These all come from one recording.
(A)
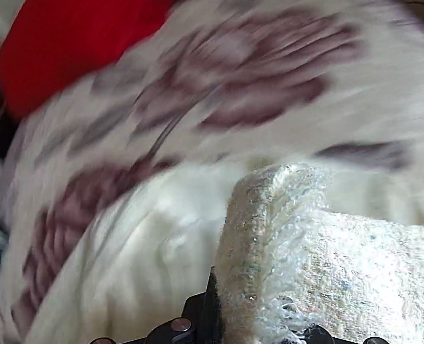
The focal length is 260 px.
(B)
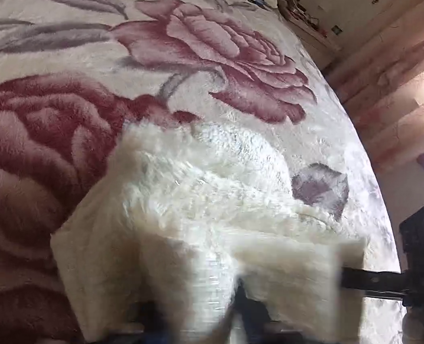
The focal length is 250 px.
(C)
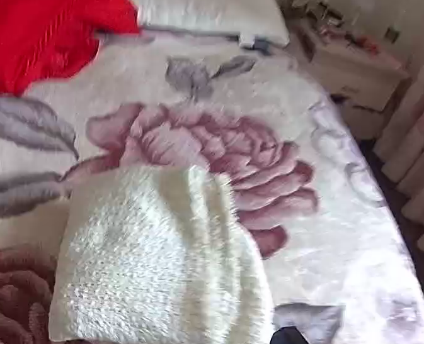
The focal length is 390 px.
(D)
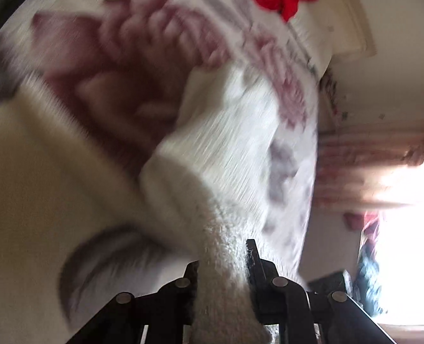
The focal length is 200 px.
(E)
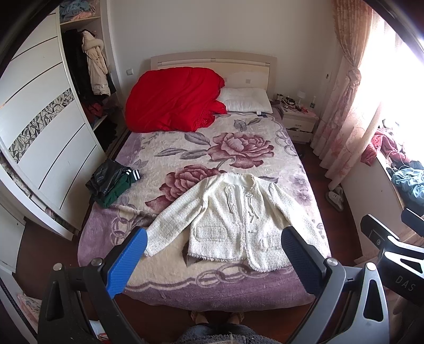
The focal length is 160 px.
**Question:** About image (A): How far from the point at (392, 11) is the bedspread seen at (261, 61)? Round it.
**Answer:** 11 inches

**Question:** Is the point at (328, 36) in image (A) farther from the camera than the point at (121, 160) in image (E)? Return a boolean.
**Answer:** false

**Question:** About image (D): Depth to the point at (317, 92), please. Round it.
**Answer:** 39 inches

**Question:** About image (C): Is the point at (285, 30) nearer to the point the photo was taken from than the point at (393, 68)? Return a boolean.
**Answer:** true

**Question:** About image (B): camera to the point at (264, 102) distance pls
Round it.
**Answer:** 17 inches

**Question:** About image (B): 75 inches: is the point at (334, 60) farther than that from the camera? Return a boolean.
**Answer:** false

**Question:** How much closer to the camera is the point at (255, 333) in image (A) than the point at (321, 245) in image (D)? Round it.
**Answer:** 47 inches

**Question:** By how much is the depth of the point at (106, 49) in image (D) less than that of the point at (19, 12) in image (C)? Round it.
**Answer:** 19 inches

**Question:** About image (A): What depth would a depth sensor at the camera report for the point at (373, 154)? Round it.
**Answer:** 8 inches

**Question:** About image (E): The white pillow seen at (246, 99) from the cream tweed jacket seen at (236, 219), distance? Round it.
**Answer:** 49 inches

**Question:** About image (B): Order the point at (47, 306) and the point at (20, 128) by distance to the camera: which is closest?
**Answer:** the point at (47, 306)

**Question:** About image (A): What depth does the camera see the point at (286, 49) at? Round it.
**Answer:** 13 inches

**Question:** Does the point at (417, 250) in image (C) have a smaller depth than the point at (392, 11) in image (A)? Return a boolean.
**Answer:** false

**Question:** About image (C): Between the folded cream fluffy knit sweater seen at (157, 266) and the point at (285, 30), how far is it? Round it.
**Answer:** 38 inches

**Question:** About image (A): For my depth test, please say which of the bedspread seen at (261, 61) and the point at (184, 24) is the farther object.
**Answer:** the point at (184, 24)

